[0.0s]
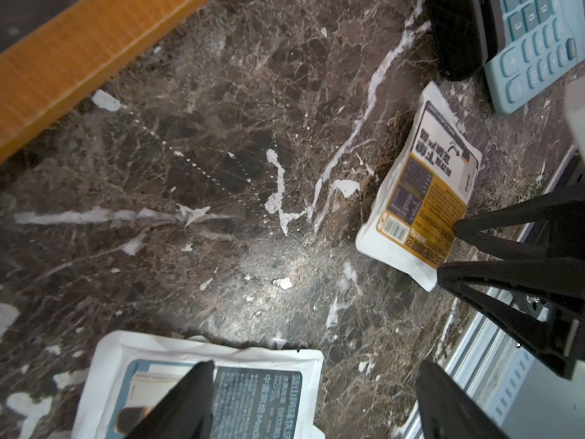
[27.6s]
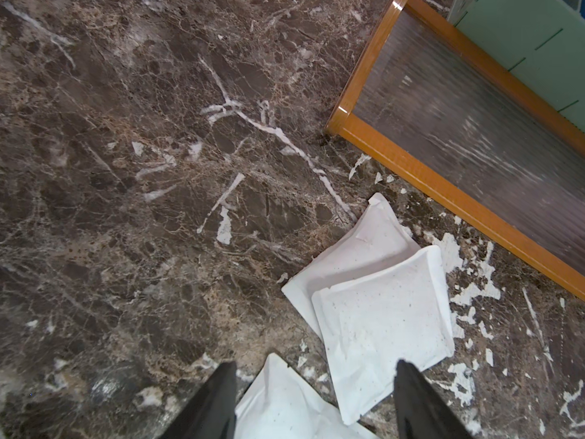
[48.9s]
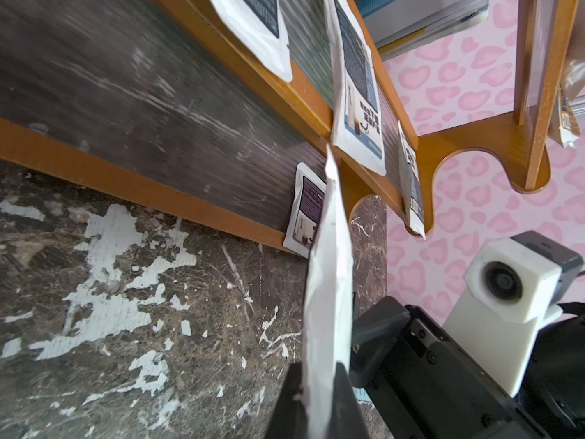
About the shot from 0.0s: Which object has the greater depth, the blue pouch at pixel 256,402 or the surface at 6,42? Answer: The blue pouch at pixel 256,402.
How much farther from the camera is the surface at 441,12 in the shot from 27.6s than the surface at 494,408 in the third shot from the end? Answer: 4.8 cm.
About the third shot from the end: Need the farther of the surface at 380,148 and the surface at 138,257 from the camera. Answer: The surface at 380,148.
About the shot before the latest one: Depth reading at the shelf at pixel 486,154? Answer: 28.9 cm.
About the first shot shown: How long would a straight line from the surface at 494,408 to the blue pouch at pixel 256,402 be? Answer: 26.7 cm.
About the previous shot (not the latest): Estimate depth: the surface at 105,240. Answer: 20.1 cm.
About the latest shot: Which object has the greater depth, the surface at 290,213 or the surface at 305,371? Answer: The surface at 290,213.
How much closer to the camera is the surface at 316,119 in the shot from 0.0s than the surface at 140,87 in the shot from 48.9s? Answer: 8.3 cm.
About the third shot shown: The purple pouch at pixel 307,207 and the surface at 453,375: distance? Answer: 26.9 cm.
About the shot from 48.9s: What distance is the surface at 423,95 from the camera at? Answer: 68.1 cm.
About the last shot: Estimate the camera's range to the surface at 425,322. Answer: 16.5 cm.
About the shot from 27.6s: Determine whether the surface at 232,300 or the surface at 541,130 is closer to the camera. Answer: The surface at 232,300.
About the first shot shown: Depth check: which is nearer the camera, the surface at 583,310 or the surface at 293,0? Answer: The surface at 583,310.
